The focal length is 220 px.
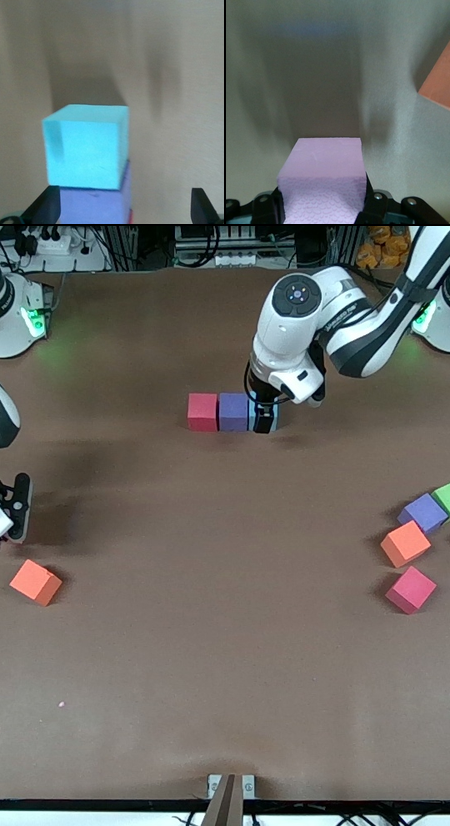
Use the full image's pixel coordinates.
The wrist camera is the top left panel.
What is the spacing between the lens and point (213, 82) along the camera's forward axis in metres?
0.200

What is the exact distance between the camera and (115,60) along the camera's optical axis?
0.215 metres

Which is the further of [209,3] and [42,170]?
[42,170]

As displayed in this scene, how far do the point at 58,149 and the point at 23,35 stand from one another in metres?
0.121

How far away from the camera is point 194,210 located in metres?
0.133

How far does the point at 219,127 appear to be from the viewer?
20.9cm

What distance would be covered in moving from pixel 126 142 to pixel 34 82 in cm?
11.1

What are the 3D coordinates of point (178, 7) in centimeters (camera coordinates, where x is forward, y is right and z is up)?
(19.0, 5.9, 9.2)

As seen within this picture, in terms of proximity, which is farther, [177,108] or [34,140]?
[34,140]

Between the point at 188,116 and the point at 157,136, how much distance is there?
0.123 feet

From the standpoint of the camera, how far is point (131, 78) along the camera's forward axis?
216 mm

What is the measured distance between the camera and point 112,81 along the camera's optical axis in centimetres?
22.0

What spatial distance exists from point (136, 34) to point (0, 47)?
0.445 feet

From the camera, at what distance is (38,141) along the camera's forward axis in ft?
0.837

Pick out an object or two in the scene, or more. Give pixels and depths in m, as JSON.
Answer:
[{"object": "light blue block", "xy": [88, 145], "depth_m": 0.176}]

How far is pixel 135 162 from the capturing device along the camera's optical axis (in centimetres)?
23.8

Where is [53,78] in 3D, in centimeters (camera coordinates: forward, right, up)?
(23.3, -5.8, 3.4)
